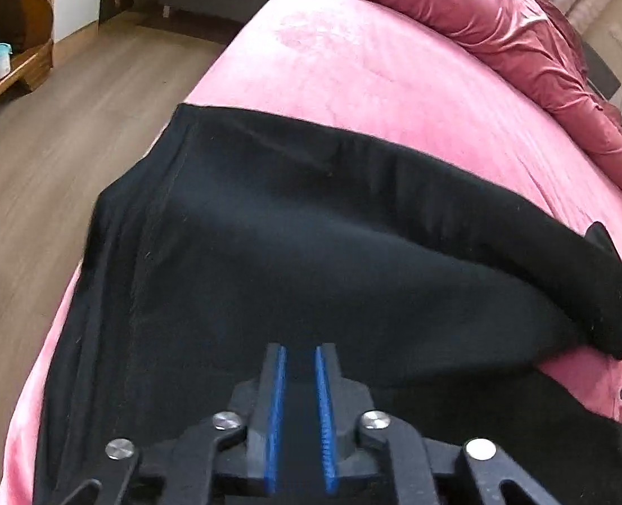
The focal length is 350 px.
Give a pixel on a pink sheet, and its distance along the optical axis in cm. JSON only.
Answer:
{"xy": [363, 53], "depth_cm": 47.3}

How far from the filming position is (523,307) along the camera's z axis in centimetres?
23.2

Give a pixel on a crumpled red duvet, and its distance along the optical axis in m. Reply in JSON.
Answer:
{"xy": [503, 18], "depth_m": 0.770}

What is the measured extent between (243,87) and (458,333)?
0.995ft

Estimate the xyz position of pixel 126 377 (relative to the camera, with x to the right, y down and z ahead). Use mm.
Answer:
(-91, 61, 145)

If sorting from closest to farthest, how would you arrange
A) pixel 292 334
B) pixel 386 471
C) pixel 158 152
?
pixel 386 471 < pixel 292 334 < pixel 158 152

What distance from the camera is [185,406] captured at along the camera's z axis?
0.146 m

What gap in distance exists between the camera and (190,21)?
4.289ft

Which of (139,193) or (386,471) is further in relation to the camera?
(139,193)

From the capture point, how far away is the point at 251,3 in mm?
1153

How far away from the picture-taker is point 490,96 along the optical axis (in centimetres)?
64.2

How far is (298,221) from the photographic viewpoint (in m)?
0.210

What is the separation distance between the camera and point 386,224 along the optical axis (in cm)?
23.0

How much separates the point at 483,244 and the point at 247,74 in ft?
0.968

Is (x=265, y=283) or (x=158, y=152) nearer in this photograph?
(x=265, y=283)

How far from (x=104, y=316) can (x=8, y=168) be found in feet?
2.869

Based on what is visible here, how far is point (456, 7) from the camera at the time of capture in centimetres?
74.7

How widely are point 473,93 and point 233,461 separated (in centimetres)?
72.2

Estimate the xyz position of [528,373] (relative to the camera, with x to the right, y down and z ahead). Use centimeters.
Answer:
(17.7, 9.6, 22.8)

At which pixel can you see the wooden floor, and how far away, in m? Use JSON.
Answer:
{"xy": [93, 104], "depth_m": 0.853}
